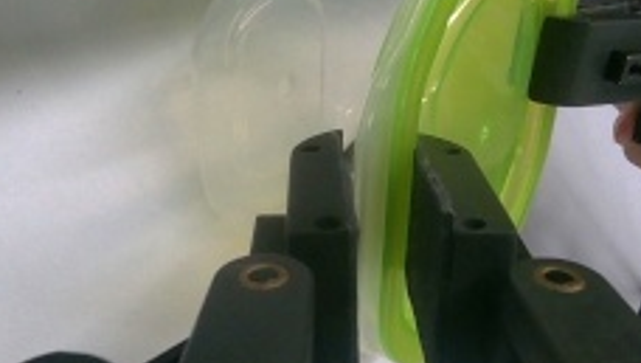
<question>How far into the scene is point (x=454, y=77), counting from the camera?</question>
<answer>Roughly 15.2 centimetres from the viewpoint.</answer>
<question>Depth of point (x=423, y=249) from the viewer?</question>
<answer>Looks like 9.6 centimetres.</answer>
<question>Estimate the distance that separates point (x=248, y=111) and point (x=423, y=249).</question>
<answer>Approximately 8.6 centimetres.</answer>
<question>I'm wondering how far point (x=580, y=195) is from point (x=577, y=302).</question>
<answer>About 30.4 centimetres.</answer>
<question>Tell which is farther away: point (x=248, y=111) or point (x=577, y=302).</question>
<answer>Point (x=248, y=111) is more distant.</answer>
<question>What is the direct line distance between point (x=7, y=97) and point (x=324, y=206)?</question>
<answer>It comes to 8.0 centimetres.</answer>
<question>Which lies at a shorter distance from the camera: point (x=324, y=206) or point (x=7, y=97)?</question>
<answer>Point (x=324, y=206) is the nearer one.</answer>
